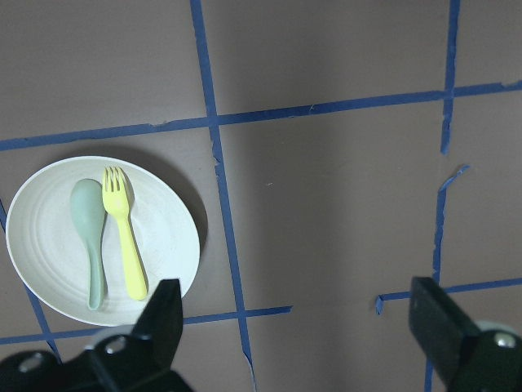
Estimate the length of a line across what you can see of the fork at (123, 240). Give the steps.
True span: about 15.4 cm
Edge pixels: (109, 166), (135, 299)
Apparent span = sqrt((135 - 109)^2 + (299 - 166)^2) = 136 px
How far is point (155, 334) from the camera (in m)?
0.111
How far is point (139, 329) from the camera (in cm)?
10.9
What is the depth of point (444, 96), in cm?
38.2
